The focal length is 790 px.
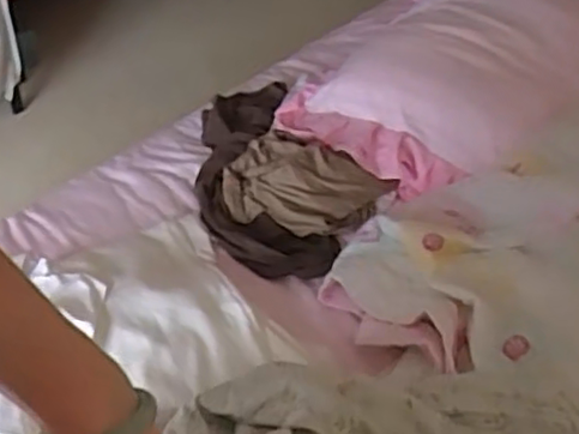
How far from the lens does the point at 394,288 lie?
40.60 inches

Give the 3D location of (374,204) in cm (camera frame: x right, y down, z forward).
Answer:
(12.5, -1.9, 115.7)

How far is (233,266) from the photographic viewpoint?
1.094m

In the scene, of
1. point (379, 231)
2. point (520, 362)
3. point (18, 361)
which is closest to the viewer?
point (18, 361)

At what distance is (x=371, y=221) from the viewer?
110.7 cm

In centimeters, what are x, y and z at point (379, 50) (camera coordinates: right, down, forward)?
(15.5, -28.5, 135.3)

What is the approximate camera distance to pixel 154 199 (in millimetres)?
1183

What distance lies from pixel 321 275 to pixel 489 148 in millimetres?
314

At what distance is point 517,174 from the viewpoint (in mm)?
1102

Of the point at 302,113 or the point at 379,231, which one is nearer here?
the point at 379,231

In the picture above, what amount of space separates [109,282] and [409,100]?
1.781 feet

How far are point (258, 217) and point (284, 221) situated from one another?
0.040 metres

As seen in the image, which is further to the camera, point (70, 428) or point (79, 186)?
point (79, 186)

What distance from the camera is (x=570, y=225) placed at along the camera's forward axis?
3.446ft

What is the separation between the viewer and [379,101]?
1240 mm

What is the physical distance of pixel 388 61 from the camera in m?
1.287

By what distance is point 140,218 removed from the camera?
1159 mm

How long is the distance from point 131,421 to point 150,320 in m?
0.601

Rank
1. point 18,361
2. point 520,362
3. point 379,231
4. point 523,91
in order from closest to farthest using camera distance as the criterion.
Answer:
point 18,361 < point 520,362 < point 379,231 < point 523,91

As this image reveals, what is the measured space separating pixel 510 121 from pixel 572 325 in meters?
0.339

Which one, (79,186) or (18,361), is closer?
(18,361)

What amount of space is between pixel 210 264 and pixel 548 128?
1.719 ft

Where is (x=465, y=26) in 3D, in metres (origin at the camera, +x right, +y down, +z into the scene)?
(0.295, -0.318, 1.318)
